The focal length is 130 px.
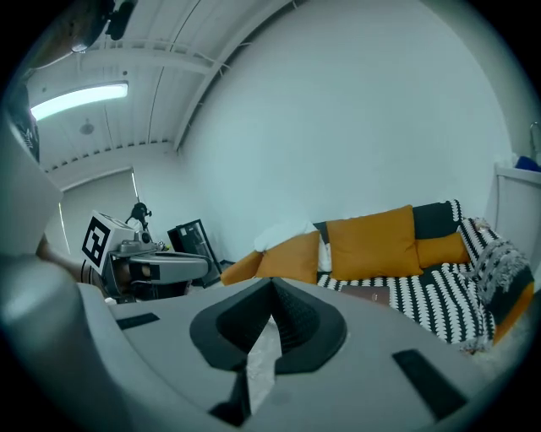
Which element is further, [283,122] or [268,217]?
[268,217]

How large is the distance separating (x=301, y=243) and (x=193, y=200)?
8.097ft

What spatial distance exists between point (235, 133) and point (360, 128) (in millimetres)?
1199

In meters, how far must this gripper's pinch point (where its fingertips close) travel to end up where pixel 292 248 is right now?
0.825

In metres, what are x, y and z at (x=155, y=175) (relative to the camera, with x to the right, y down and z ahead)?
(-2.198, -0.757, 1.890)

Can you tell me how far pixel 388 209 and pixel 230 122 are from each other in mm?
1702

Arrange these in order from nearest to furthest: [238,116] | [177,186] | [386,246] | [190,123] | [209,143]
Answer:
[386,246]
[238,116]
[209,143]
[190,123]
[177,186]

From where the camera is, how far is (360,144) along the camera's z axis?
0.649 meters

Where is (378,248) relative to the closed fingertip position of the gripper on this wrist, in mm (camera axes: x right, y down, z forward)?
(569, 121, 442)

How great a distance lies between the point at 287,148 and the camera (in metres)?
0.962

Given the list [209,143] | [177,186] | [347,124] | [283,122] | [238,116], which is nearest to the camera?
[347,124]

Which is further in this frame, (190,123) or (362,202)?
(190,123)

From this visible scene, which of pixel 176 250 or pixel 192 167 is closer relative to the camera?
pixel 176 250

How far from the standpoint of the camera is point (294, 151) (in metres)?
0.936

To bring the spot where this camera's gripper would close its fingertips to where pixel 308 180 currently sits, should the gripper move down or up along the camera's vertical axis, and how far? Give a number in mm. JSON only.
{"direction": "up", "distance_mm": 319}

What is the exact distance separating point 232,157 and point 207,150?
2.035 feet

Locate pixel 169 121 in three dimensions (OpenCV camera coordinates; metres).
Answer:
(-1.781, -1.656, 1.570)

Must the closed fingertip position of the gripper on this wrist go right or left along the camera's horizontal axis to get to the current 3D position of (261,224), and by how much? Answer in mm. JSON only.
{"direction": "left", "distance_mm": 101}

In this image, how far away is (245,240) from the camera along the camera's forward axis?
5.517 ft

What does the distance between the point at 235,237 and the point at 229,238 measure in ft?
0.590

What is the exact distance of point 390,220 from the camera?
0.546m

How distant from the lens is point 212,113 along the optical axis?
1367 millimetres

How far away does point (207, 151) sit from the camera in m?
1.644

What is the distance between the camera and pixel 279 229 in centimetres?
110.1

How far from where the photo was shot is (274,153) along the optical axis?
104.9 cm

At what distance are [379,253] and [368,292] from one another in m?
0.206

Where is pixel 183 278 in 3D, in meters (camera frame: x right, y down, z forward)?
(-0.110, 0.080, 0.133)
